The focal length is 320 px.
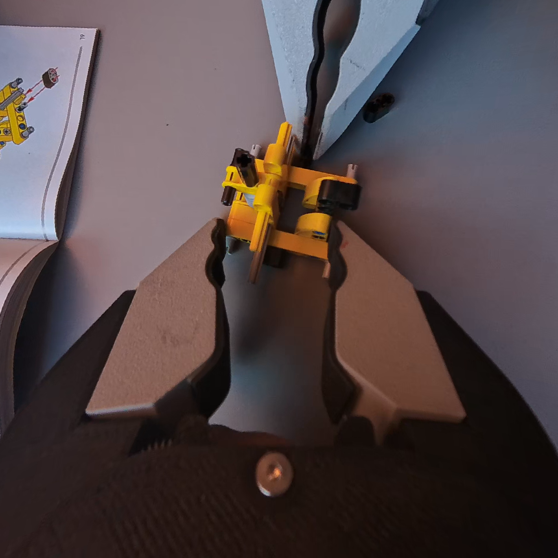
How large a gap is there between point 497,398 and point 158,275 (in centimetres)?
9.1

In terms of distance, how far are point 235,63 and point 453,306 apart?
16.7cm

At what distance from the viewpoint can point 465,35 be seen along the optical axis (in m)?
0.16

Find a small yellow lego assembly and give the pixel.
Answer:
(284,202)

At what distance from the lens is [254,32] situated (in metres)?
0.16

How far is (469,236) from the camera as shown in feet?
0.50

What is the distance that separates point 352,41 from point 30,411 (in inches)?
5.86

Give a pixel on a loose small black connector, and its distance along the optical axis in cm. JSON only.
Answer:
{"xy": [378, 106], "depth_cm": 15.2}

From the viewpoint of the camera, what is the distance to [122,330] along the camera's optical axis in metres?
0.08

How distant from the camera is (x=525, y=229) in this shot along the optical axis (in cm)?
15.3

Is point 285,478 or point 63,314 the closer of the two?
point 285,478

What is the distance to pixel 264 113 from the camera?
15.9cm

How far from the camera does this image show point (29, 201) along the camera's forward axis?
149 millimetres

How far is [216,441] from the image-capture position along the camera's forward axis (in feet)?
0.46

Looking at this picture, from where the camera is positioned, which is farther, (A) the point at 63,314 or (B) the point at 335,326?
(A) the point at 63,314

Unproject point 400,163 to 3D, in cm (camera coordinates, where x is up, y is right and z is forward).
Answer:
(5.9, 6.2, 15.7)

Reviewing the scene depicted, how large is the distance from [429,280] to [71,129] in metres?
0.19

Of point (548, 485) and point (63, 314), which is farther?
point (63, 314)

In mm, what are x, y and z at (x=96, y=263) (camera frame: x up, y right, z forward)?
(8, -87, 151)
